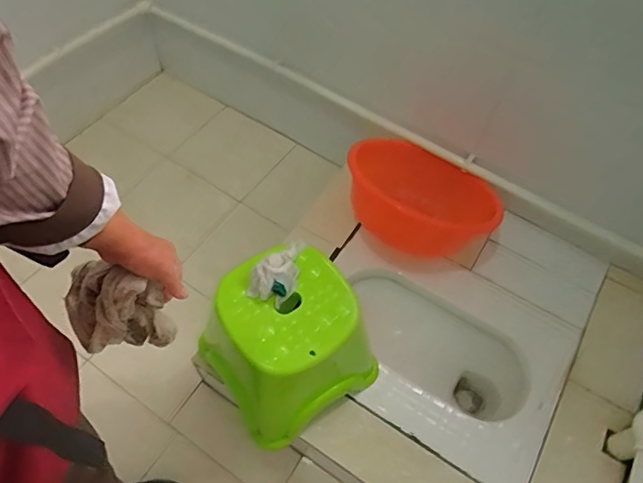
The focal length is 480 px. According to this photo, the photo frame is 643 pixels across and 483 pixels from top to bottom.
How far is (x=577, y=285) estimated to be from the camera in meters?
1.256

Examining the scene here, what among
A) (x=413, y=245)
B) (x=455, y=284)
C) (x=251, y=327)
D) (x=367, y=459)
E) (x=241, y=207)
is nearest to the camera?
(x=251, y=327)

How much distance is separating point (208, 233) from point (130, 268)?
940mm

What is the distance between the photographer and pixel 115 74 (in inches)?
70.72

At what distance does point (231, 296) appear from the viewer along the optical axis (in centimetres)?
84.0

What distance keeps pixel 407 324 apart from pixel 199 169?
0.834 metres

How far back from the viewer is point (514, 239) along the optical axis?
4.236 feet

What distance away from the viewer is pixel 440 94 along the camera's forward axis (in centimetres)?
114.3

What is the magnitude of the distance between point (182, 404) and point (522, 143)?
1060 mm

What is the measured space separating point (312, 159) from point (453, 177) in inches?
22.73

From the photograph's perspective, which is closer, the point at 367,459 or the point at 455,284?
the point at 367,459

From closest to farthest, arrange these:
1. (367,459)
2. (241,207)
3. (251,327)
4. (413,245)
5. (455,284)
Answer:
(251,327), (367,459), (413,245), (455,284), (241,207)

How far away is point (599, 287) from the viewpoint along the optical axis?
1.236m

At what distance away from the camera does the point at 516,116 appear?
3.544 feet

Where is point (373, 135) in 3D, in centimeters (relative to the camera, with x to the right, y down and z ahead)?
(14.8, -30.1, 137.6)

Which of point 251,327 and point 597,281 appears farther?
point 597,281

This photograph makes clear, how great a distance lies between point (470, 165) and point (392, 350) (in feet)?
1.737

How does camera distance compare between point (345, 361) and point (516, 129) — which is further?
point (516, 129)

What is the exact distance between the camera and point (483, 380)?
1.215 meters

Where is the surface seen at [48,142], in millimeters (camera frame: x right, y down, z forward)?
(-217, -79, 384)

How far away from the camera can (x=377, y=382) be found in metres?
1.073

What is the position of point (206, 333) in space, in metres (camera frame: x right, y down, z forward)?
(-0.251, 0.201, 1.057)

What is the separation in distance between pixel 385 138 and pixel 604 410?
846 millimetres
